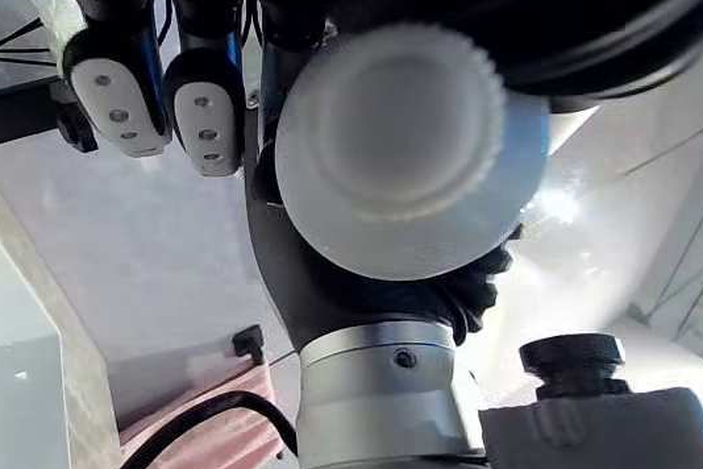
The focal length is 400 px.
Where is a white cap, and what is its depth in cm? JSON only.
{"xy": [391, 129], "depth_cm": 9.5}
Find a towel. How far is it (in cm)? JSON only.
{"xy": [211, 461], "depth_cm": 72.0}
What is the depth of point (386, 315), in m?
0.168
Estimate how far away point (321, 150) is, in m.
0.100
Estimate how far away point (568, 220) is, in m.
0.988
